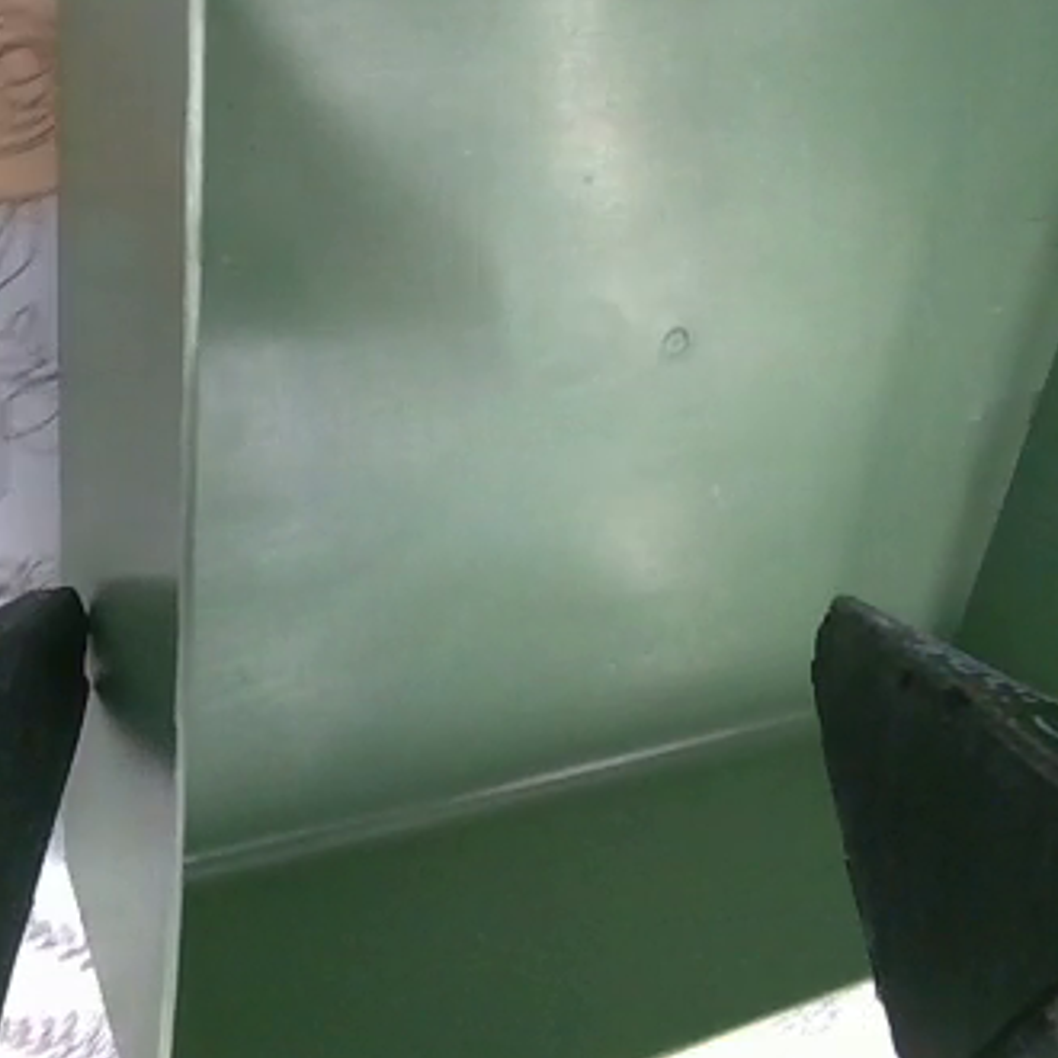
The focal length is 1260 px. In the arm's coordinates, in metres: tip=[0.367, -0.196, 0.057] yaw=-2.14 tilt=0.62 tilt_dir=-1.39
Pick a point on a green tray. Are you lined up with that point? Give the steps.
Green tray: pixel (604, 84)
Spot straight below the gripper: (315, 479)
Offset right in the picture ~ 0.044 m
Offset up in the picture ~ 0.053 m
Picture right, in the arm's axes = (cos(yaw), sin(yaw)) = (cos(-2.14), sin(-2.14)) = (-0.539, -0.842)
Picture up, in the arm's axes = (-sin(yaw), cos(yaw)) = (0.842, -0.539)
Move = offset right * picture right + offset up * picture up = 0.044 * (-0.539, -0.842) + 0.053 * (0.842, -0.539) = (0.021, -0.066) m
Target = tip + move = (0.367, -0.196) + (0.021, -0.066) = (0.388, -0.262) m
Length of the move = sqrt(0.021**2 + (-0.066)**2) = 0.069 m
Lined up (within 0.02 m)? 0.069 >= 0.02, so no
